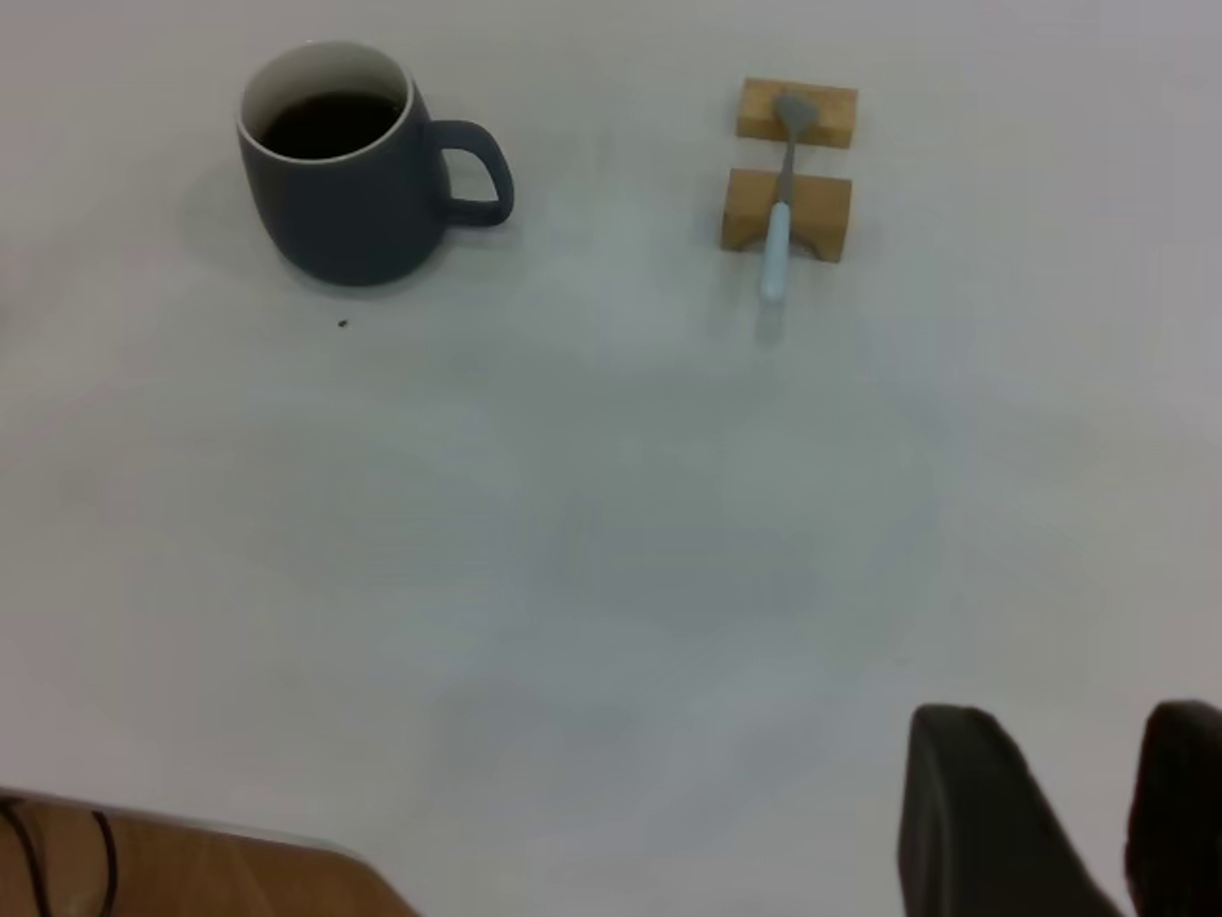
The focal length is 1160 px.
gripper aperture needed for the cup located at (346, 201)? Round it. 4 in
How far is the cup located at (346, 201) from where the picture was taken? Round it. 21 in
